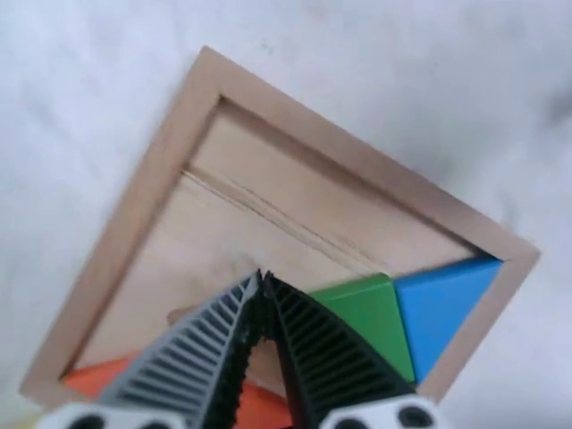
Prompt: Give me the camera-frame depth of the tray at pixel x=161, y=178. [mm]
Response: Around 124 millimeters

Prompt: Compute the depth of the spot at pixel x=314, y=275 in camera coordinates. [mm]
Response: Around 134 millimeters

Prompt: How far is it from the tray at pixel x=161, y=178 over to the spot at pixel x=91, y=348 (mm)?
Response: Around 63 millimeters

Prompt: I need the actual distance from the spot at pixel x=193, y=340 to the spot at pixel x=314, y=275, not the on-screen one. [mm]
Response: Around 49 millimeters

